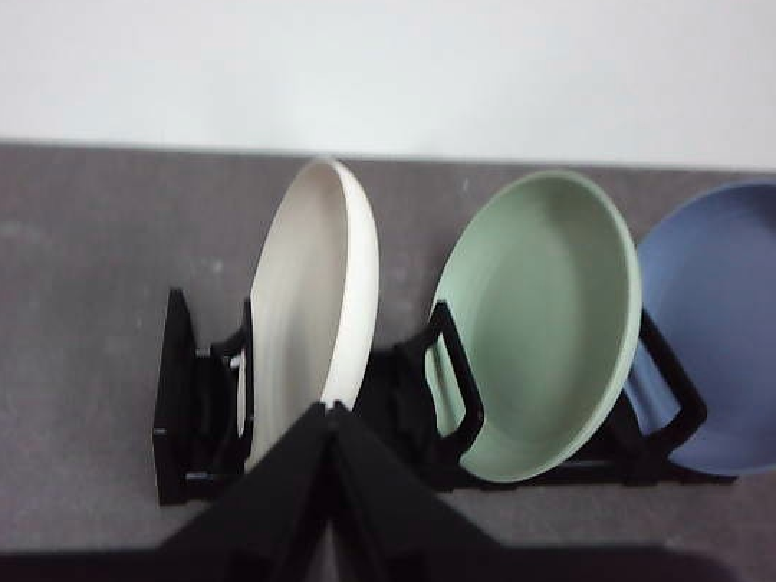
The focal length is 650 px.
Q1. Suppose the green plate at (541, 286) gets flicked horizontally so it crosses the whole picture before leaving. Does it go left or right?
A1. Left

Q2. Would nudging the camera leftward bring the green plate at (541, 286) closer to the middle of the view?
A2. No

